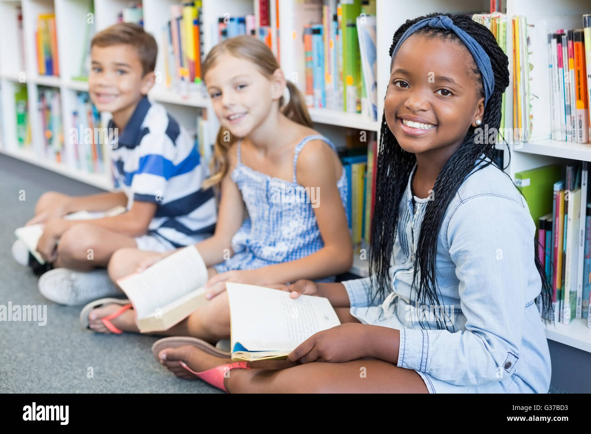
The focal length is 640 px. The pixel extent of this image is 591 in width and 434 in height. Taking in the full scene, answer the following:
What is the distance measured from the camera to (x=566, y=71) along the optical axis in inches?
42.0

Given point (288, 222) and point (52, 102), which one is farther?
point (52, 102)

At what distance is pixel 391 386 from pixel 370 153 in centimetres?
67

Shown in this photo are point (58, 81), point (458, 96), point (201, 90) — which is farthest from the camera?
point (58, 81)

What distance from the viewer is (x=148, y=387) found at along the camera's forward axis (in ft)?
4.01

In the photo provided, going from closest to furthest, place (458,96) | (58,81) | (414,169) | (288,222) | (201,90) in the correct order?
(458,96)
(414,169)
(288,222)
(201,90)
(58,81)

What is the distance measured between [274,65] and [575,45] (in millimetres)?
604

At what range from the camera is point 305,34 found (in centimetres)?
151

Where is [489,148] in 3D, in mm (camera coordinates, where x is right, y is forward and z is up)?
(291, 953, 102)

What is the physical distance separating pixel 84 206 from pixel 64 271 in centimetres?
28

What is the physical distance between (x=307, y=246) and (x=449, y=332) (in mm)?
519

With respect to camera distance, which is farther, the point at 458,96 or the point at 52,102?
the point at 52,102

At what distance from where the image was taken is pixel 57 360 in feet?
4.37

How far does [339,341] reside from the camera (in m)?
0.92

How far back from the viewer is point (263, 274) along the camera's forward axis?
4.18 feet

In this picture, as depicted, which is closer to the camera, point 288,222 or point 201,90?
point 288,222

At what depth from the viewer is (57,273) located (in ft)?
5.29

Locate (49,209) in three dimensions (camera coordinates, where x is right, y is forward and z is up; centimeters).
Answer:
(-70, 181, 2)

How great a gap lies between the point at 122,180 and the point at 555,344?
1.17 metres

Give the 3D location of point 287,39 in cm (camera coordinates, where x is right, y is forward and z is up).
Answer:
(-2, 151, 42)

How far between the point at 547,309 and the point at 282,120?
66cm

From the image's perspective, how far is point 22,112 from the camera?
9.57ft

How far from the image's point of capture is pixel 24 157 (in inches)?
110
